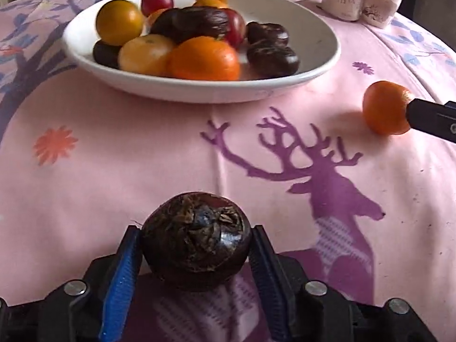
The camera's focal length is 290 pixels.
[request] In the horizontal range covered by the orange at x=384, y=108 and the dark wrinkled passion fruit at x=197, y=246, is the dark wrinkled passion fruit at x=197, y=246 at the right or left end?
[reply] left
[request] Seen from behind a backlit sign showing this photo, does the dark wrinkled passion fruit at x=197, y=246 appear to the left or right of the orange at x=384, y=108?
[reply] right
